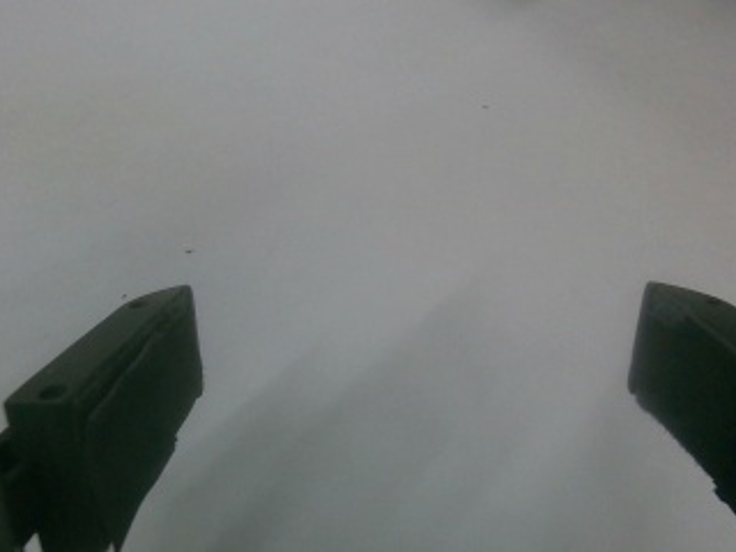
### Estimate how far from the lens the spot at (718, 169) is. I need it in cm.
~20.1 centimetres

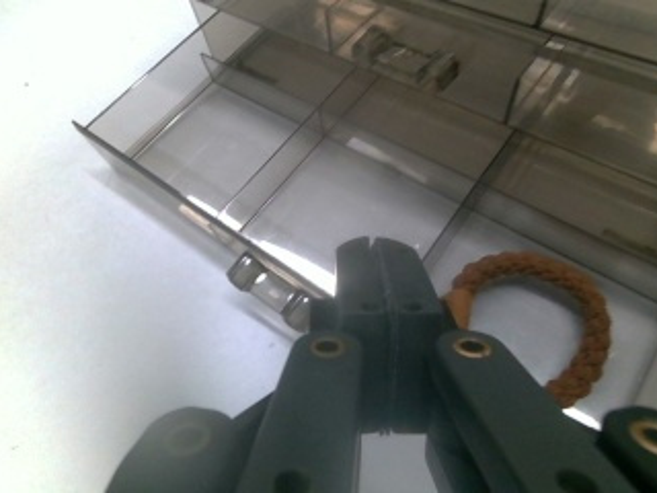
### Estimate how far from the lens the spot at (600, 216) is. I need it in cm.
~16.3 centimetres

